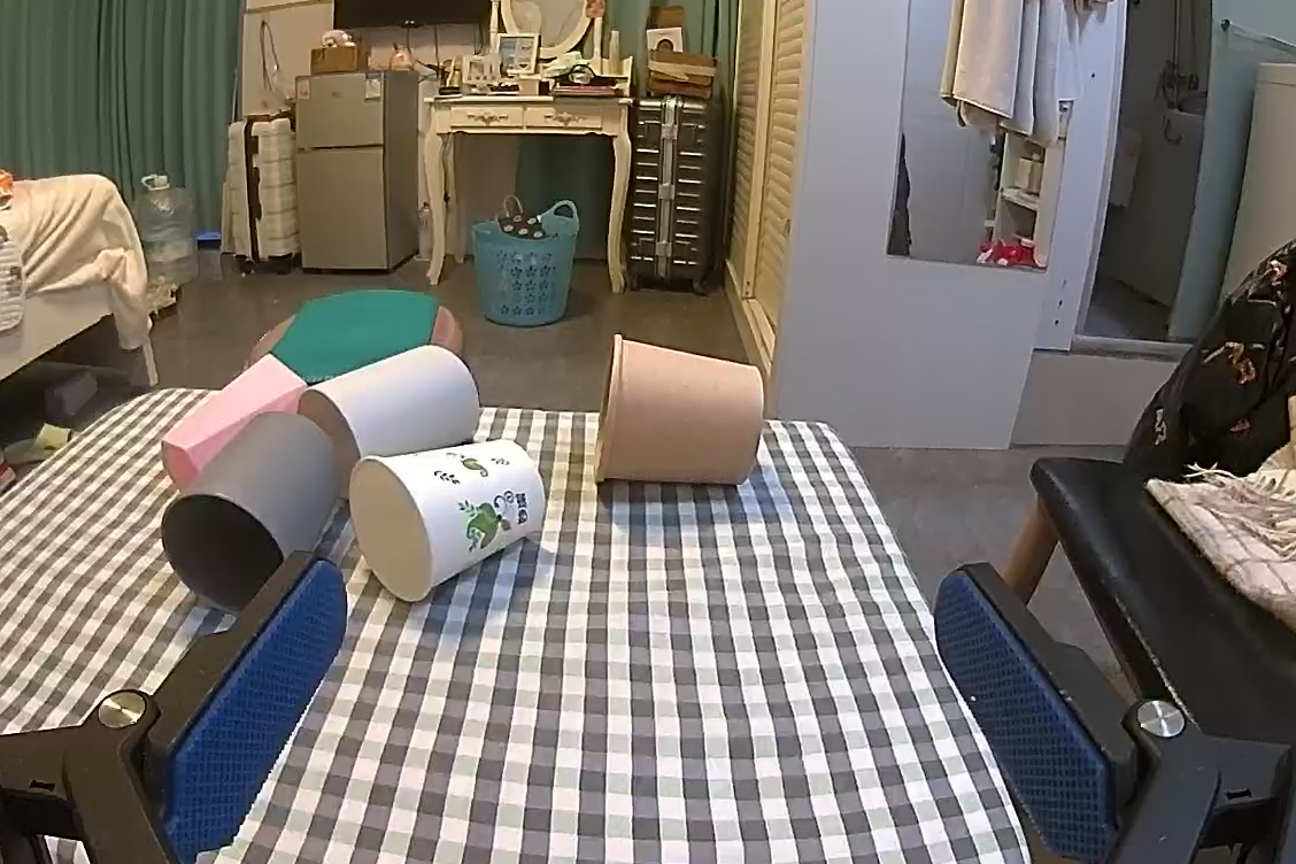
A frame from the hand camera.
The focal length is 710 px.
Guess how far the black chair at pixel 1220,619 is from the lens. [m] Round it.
It's 0.36 m away.
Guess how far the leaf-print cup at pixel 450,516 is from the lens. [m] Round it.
It's 0.30 m away.
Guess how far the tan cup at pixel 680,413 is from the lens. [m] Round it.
It's 0.39 m away.
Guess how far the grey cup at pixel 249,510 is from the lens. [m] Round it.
It's 0.27 m away.
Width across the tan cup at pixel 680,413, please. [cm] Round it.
Probably around 9 cm.
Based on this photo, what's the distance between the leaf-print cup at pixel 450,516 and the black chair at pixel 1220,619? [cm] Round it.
Best guess: 51 cm.
